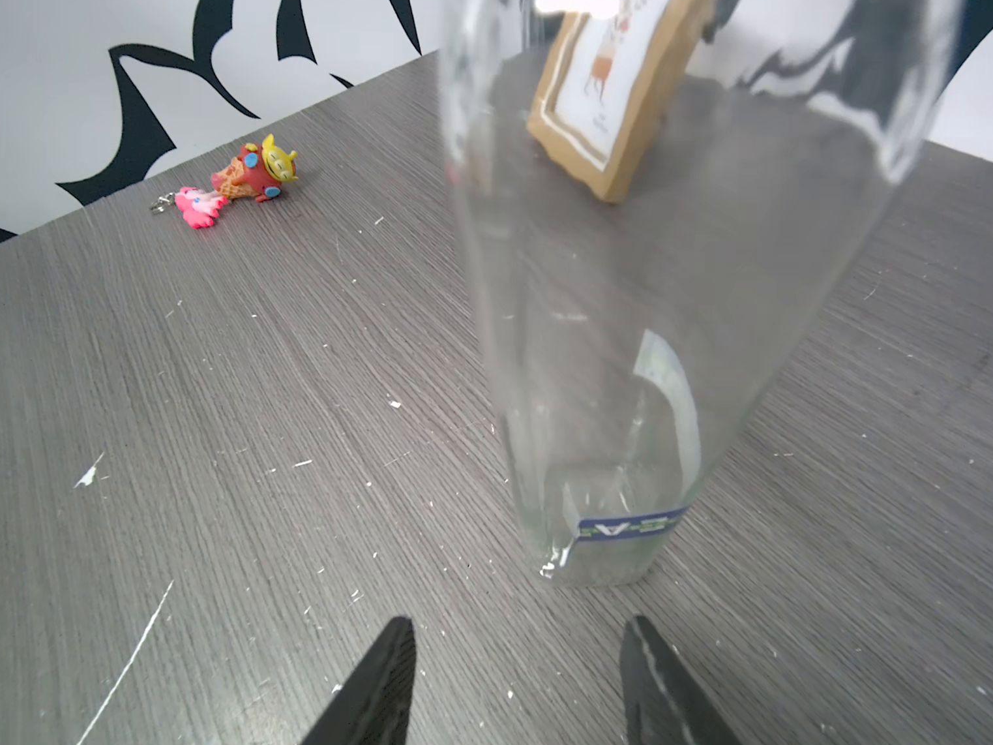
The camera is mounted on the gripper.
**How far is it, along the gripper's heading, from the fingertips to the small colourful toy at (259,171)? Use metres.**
Looks like 0.362 metres.

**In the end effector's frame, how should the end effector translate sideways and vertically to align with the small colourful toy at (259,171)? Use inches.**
The in-plane displacement from the gripper axis to the small colourful toy at (259,171) amounts to 9.6 inches left and 2.8 inches up.

